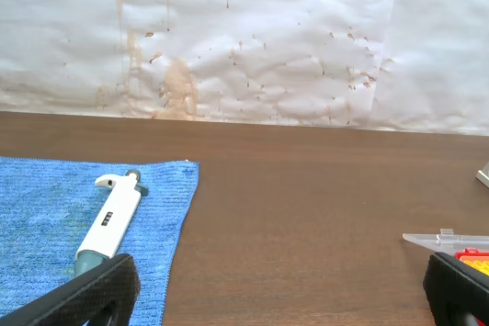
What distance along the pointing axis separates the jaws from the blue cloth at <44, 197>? 215 millimeters
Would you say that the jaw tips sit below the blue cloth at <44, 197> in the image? yes
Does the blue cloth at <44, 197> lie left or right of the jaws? left
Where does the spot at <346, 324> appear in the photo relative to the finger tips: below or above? below
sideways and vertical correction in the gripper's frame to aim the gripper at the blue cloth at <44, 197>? 297 millimeters to the left, then 127 millimeters down
